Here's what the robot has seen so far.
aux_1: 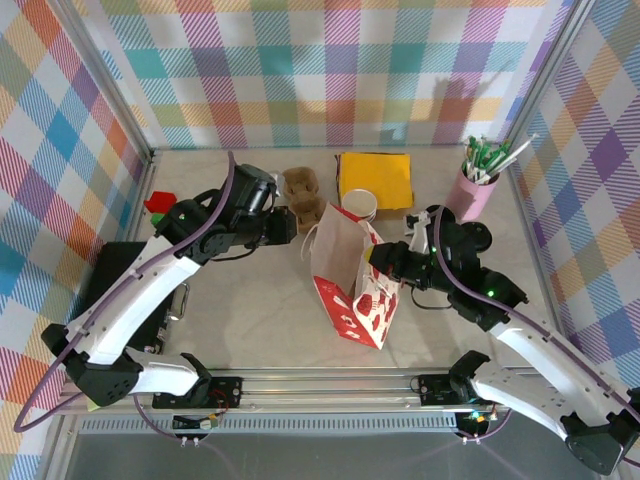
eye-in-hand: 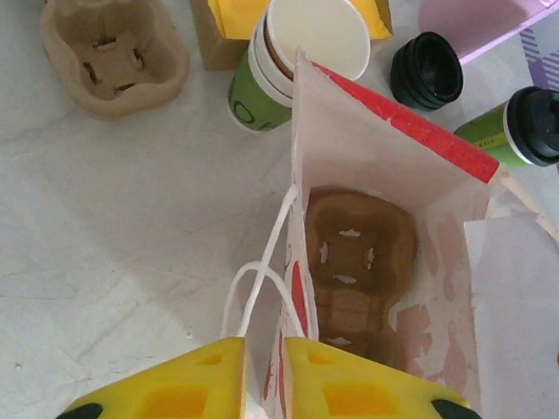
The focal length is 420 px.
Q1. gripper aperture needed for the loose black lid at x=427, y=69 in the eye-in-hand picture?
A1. 9.4 cm

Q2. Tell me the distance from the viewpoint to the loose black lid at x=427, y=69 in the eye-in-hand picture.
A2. 50.8 cm

